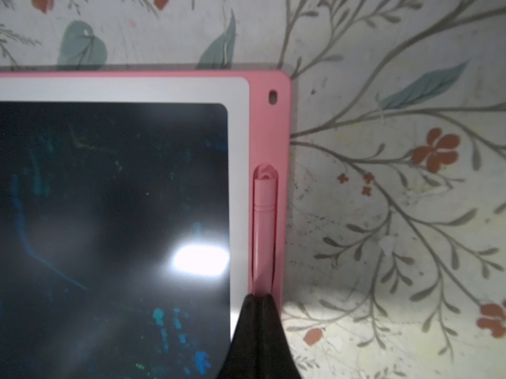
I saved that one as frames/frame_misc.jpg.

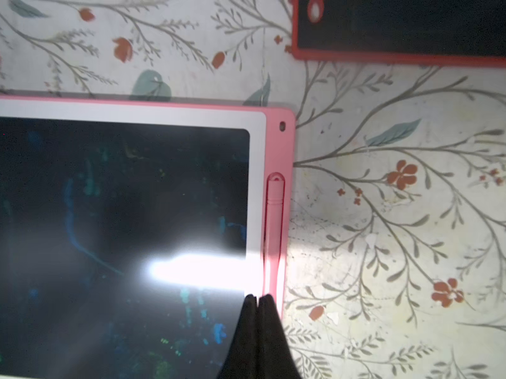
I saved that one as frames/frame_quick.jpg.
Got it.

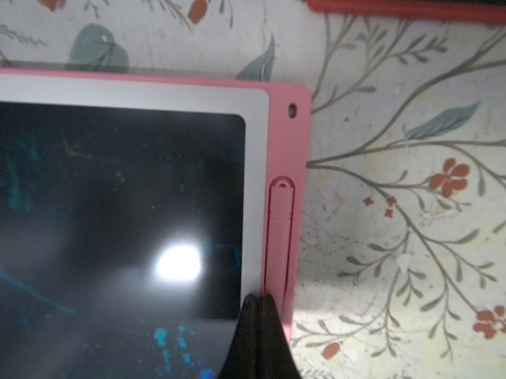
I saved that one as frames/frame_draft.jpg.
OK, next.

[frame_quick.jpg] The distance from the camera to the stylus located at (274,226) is 12.4 cm.
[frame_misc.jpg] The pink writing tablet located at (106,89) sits 8.8 cm from the camera.
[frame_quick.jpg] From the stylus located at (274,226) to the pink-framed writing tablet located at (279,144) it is 4.4 cm.
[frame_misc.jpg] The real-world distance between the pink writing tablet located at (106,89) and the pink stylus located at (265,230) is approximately 8.3 cm.
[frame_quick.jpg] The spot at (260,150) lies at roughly 11.5 cm from the camera.
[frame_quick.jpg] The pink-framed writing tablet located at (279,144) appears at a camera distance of 11.5 cm.
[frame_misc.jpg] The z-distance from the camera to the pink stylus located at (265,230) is 9.0 cm.
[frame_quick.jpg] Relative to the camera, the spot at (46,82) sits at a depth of 12.3 cm.
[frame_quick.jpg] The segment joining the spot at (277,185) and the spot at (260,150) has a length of 2.1 cm.
